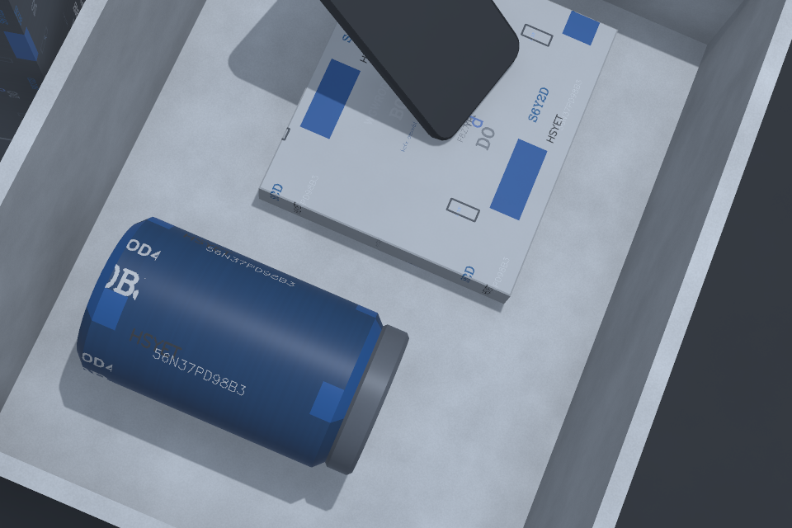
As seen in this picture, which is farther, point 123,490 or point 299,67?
point 299,67

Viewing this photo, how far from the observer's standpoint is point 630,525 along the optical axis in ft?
2.35

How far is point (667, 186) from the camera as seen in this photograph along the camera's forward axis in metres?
0.71

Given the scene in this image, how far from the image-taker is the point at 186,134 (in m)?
0.74

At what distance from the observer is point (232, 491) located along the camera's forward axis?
2.288ft

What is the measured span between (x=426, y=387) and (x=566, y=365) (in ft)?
0.26

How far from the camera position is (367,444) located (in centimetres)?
71.0

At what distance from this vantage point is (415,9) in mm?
688

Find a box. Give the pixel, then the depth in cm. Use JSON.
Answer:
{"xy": [458, 181], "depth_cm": 72.6}

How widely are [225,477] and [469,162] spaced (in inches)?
8.59

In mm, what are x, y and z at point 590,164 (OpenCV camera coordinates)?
(113, -58, 760)

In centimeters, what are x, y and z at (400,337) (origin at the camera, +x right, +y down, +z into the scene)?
(0.2, 3.7, 65.8)

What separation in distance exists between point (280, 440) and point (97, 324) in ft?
0.35

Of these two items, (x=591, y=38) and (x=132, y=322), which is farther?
(x=591, y=38)

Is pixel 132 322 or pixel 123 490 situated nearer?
pixel 132 322

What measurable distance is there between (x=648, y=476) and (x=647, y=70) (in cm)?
24.0

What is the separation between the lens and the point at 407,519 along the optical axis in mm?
702

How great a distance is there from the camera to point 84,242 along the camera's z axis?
720 mm
